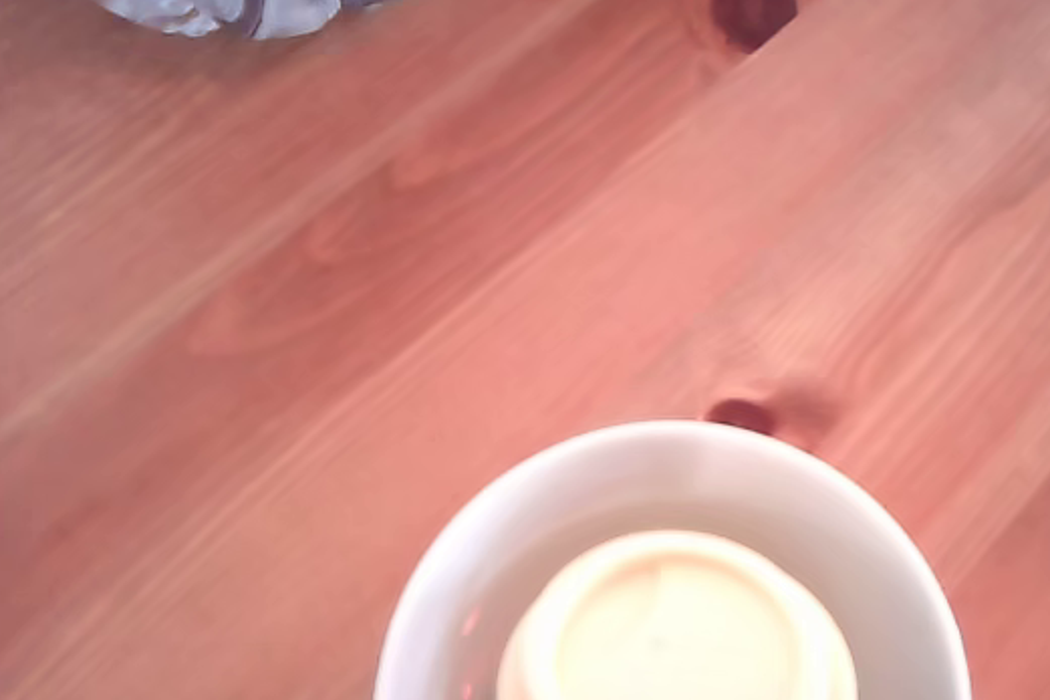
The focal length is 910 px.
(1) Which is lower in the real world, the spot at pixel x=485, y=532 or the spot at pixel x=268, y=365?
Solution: spot at pixel x=268, y=365
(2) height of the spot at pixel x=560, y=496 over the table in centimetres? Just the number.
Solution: 7.4
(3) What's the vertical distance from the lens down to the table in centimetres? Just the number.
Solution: 20.7
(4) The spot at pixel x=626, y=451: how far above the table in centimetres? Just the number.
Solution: 8.0
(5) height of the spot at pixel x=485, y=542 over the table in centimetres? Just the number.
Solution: 7.4
